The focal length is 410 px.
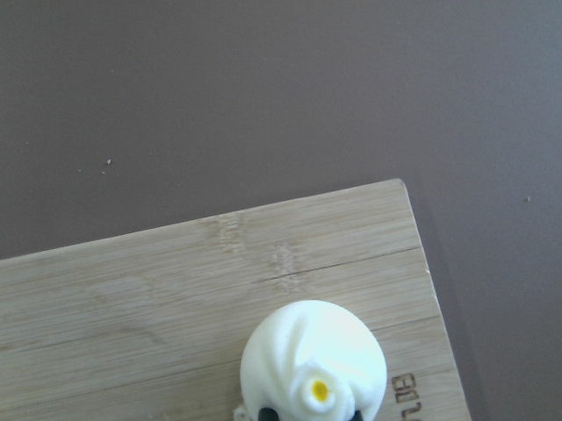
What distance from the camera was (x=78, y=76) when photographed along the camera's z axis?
0.223m

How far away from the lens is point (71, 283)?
0.602ft

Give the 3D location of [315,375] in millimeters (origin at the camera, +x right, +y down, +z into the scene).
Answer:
(11, 54, 136)

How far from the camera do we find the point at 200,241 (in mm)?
188

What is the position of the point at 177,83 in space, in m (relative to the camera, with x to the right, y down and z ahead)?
(-0.056, -0.070, 0.222)

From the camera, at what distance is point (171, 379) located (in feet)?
0.574

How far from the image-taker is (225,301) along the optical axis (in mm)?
182

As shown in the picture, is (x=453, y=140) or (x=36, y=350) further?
(x=453, y=140)

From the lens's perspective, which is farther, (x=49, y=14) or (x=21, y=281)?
(x=49, y=14)

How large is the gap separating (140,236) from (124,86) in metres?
0.089

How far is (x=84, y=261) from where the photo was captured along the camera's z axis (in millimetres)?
186

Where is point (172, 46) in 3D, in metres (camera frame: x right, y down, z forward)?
(-0.061, -0.093, 0.227)

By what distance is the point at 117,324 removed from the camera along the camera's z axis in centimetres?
18.0

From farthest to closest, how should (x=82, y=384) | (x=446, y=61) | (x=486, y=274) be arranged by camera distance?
1. (x=446, y=61)
2. (x=486, y=274)
3. (x=82, y=384)

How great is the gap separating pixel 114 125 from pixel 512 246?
8.45 inches

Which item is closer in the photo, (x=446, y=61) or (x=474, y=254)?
(x=474, y=254)

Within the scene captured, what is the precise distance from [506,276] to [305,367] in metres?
0.123

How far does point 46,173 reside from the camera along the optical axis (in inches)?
8.32

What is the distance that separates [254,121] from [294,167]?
1.31 inches

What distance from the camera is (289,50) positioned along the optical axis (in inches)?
8.94

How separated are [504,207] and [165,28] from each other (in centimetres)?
20.7

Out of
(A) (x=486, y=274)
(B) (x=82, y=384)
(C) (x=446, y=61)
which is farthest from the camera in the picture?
(C) (x=446, y=61)

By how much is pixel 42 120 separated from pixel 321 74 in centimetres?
15.2
